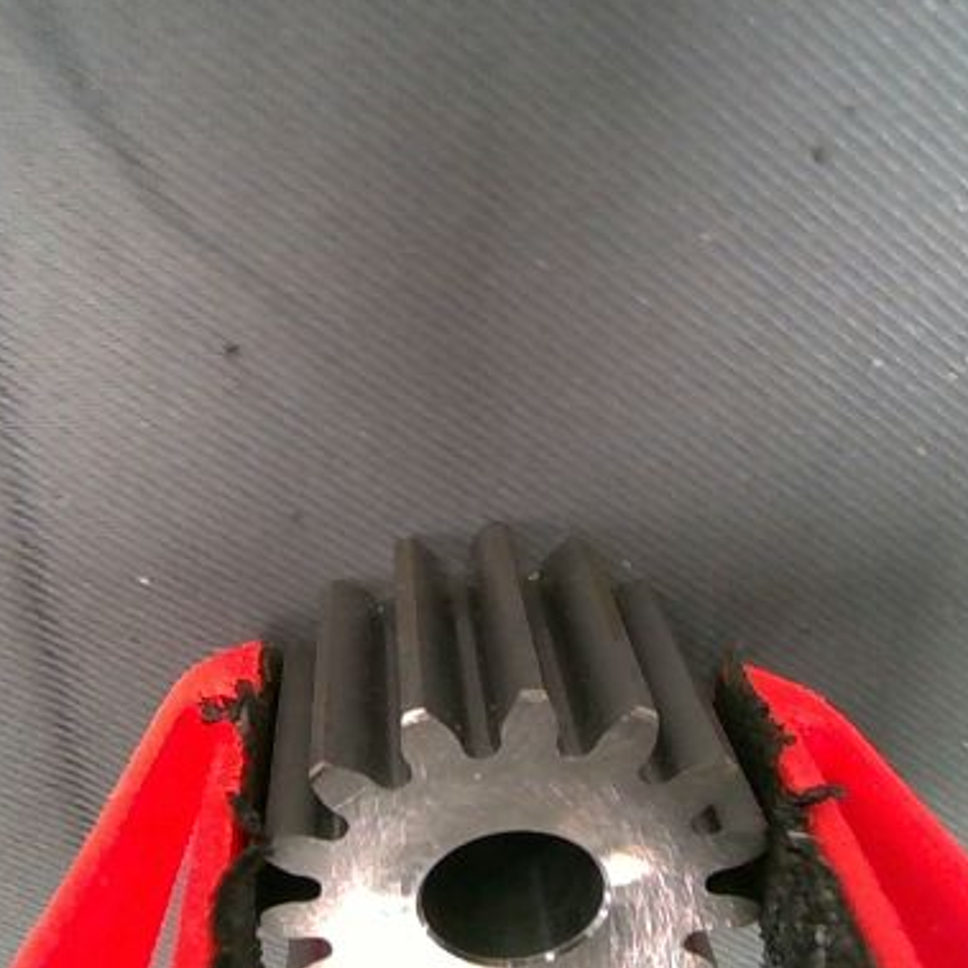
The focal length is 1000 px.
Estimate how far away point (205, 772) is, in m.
0.08
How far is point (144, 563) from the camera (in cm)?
9.6
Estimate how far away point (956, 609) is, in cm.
10.4
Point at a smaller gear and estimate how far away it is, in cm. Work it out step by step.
Position in the image: (499, 859)
Edges: (272, 779), (752, 799)
Size in pixels = √((752 − 272)² + (799 − 779)²) = 480 px
Physical size ≈ 3.7 cm
Distance from the camera = focal length × physical size / size in pixels = 1000 × 3.7 / 480 = 7.7 cm
